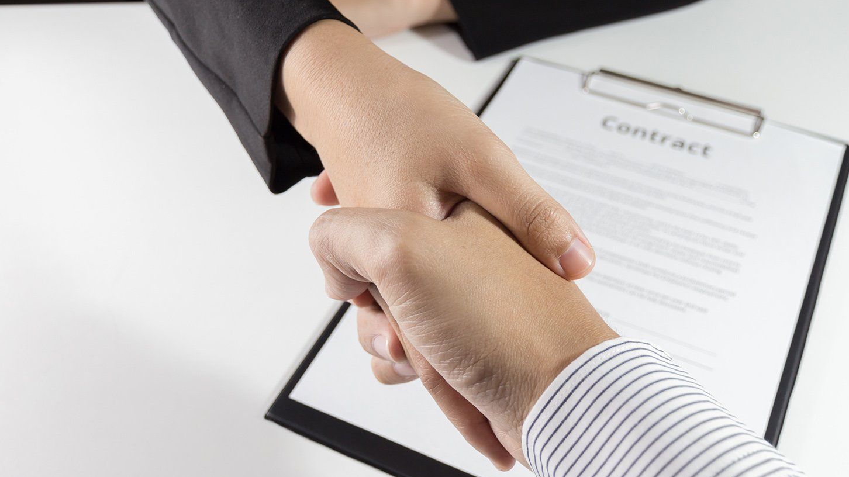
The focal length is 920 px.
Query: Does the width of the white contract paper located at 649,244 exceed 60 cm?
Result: No
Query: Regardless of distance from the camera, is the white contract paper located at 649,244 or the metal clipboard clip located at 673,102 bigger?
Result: The white contract paper
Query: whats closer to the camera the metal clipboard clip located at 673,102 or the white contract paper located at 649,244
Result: The white contract paper
